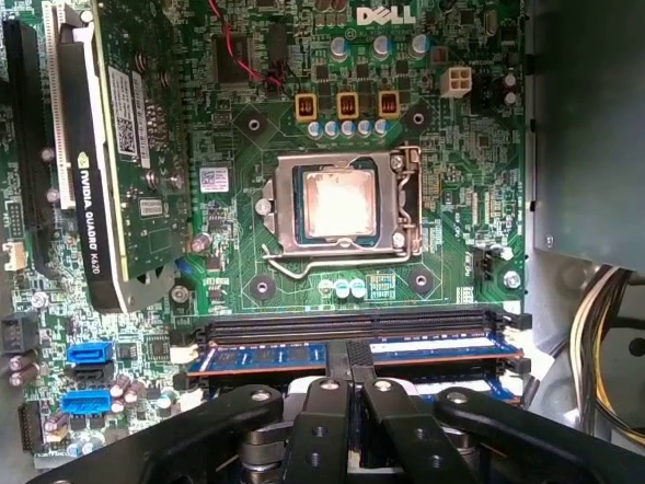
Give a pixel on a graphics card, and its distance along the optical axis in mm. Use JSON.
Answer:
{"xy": [105, 159], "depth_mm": 128}

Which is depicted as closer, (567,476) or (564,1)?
(567,476)

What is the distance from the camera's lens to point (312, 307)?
0.675ft

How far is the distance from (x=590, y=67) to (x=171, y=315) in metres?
0.207

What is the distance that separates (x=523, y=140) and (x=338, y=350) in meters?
0.129

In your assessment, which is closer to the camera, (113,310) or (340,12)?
(113,310)

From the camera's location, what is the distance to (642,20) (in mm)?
142

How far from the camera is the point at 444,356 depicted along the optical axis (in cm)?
18.4

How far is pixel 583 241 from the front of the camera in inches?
6.99

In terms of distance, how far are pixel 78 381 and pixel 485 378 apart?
0.190 metres

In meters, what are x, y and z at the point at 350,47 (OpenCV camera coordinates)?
(0.013, -0.088, 0.195)

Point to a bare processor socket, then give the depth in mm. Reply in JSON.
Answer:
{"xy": [340, 203], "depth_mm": 196}

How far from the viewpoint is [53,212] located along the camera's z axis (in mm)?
195

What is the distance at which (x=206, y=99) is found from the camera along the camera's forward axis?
195mm

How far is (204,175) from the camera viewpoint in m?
0.198

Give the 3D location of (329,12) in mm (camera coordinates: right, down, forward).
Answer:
(3, -103, 193)

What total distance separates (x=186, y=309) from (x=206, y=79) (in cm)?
10.7

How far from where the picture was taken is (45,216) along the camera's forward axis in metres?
0.195

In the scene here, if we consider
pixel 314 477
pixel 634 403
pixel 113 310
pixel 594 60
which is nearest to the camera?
pixel 314 477
